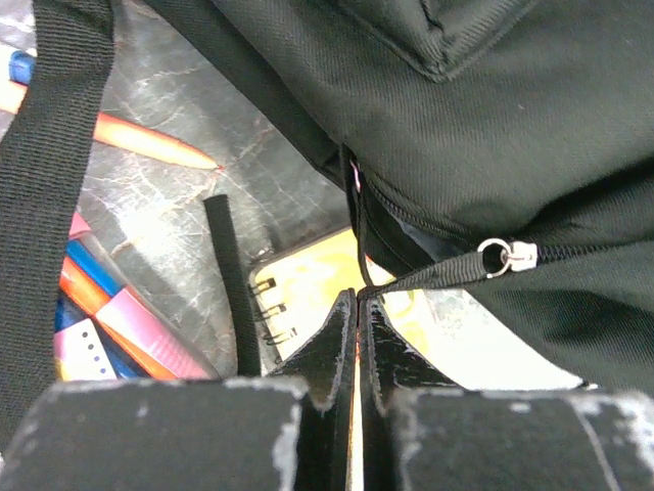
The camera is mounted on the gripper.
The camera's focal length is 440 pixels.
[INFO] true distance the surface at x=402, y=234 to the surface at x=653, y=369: 4.1 inches
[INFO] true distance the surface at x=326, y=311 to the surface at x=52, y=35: 5.9 inches
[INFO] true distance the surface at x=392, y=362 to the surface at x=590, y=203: 4.1 inches
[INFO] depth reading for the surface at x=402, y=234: 6.7 inches
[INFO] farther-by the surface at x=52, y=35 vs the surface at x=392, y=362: 2.7 inches
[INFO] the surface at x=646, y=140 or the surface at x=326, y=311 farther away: the surface at x=326, y=311
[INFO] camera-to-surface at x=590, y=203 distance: 5.7 inches
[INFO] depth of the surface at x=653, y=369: 5.9 inches
